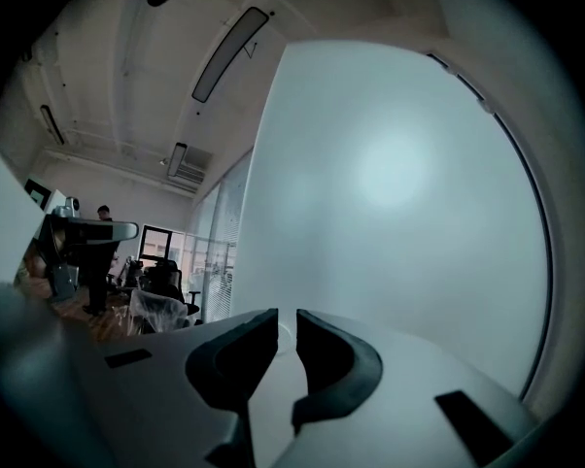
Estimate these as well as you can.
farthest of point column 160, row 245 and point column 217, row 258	Point column 160, row 245.
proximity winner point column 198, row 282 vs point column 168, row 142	Point column 198, row 282.
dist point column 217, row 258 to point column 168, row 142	326 centimeters.
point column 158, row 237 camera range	318 centimeters.
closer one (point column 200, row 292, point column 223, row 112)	Point column 200, row 292.
